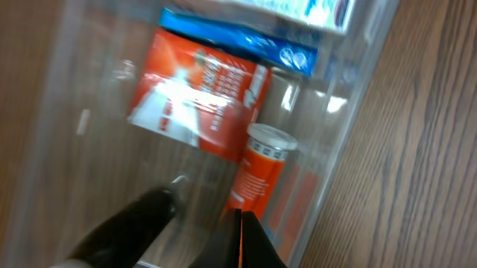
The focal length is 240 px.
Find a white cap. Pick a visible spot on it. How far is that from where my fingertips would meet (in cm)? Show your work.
Where the fingertips would meet: at (237, 220), depth ≈ 9.5 cm
White cap: at (270, 136), depth ≈ 15.2 cm
Forward = object depth - fingertip depth = 15.2 - 9.5 = 5.7 cm
Right of the fingertips ≈ 2.1 cm
Down from the fingertips ≈ -3.3 cm
Straight-line distance = √(forward² + right² + down²) = √(5.7² + 2.1² + (-3.3)²) = 6.9 cm
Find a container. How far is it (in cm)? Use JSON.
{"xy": [100, 159], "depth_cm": 21.3}
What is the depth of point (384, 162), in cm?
20.4
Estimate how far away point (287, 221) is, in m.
0.21
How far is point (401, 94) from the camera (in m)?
0.20
